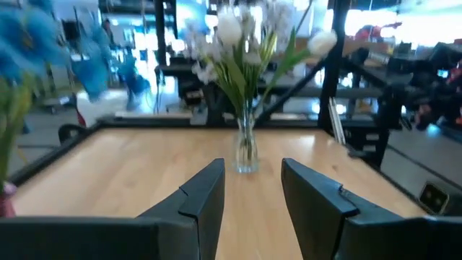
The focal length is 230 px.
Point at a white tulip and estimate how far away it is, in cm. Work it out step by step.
Location: (321, 43)
Opposite edges: (315, 35), (330, 50)
Size in pixels = √((330 - 315)² + (50 - 35)²) = 21 px
Physical size ≈ 3.4 cm
Distance from the camera = focal length · physical size / size in pixels = 230 · 3.4 / 21 = 37.2 cm
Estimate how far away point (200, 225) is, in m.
0.063
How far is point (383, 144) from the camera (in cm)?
80.8
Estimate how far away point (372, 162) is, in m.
0.573
